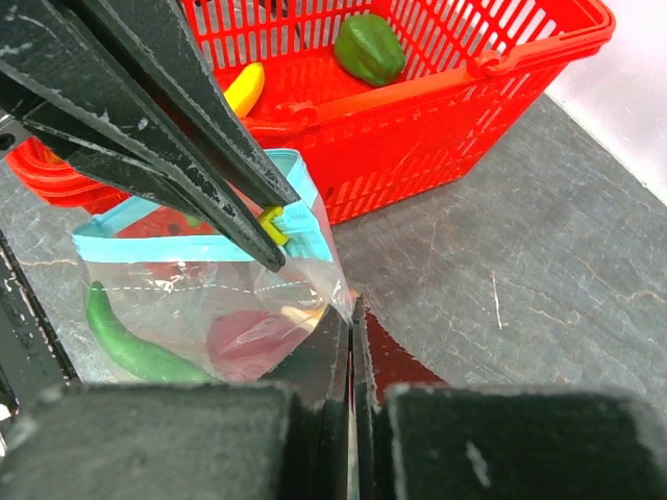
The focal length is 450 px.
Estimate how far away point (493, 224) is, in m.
0.553
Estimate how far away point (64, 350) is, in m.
0.412
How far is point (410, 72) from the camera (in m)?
0.601
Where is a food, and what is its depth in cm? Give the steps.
Location: (370, 54)
Edge pixels: (348, 72), (391, 28)
Size in pixels = √((391 - 348)² + (72 - 28)²) = 62 px
Physical size ≈ 7.6 cm
Distance = focal length × physical size / size in pixels = 450 × 7.6 / 62 = 55.2 cm
